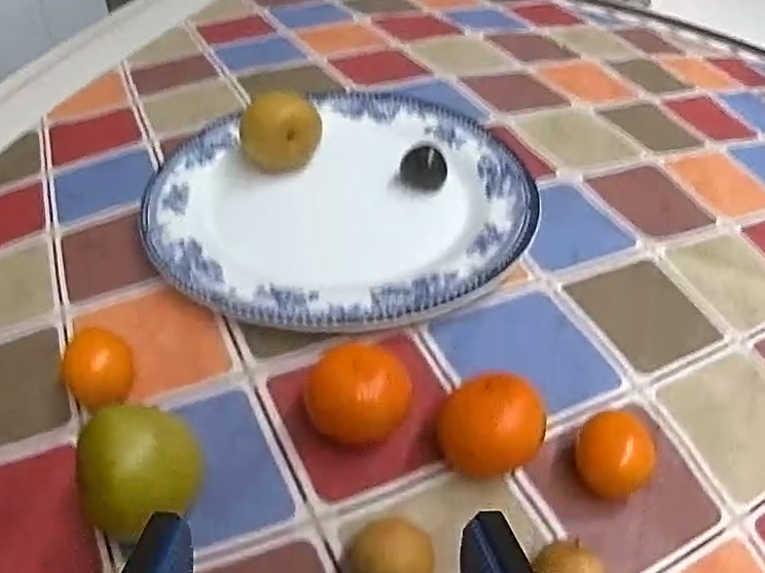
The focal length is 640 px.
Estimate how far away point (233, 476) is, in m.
0.240
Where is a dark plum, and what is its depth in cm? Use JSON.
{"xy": [425, 164], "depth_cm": 33.7}
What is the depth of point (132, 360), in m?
0.259
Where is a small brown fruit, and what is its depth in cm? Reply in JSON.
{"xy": [392, 557], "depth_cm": 19.3}
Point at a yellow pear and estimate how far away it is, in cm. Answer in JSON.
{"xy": [280, 128], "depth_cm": 33.9}
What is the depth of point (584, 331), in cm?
28.0
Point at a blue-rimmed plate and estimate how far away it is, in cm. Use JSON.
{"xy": [317, 306], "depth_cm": 28.0}
